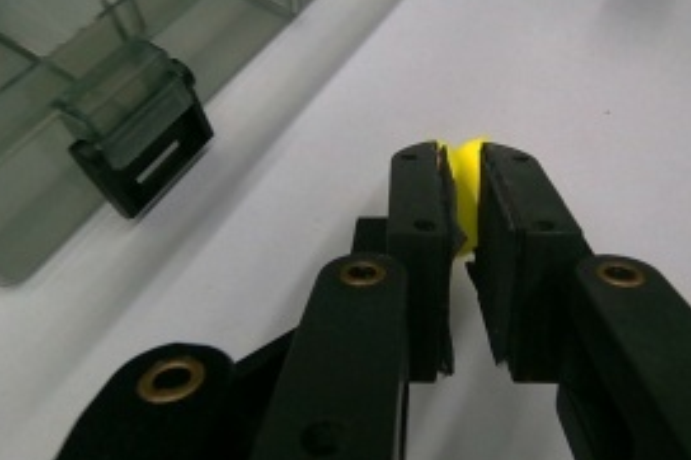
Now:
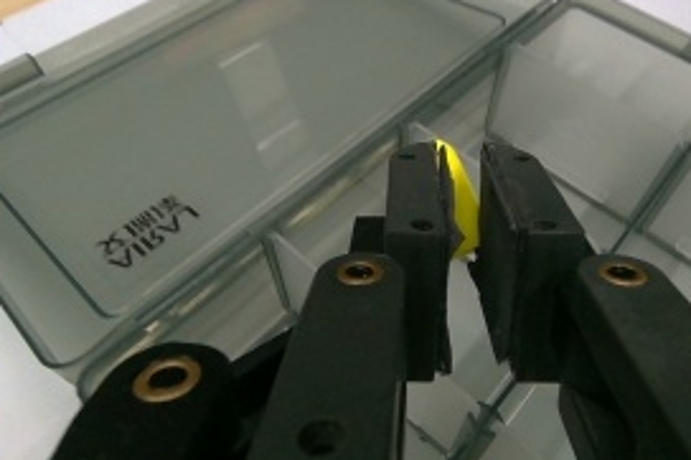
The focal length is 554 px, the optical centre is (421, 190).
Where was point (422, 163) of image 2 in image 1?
on the gripper
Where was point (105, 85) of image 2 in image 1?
out of view
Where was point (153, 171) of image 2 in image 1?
out of view
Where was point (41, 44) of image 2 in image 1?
out of view
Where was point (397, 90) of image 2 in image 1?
out of view
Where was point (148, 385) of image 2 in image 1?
on the gripper
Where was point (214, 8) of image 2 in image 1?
out of view
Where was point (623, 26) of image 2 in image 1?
out of view
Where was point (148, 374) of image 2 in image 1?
on the gripper
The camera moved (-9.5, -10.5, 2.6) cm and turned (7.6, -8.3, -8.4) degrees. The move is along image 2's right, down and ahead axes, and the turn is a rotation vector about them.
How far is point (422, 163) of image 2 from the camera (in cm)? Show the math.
Match in image 1: it moves with the camera, so can't triangulate
Estimated depth: about 9.9 cm
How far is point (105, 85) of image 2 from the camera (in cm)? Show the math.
Match in image 1: out of view, so can't triangulate
Estimated depth: about 21.0 cm
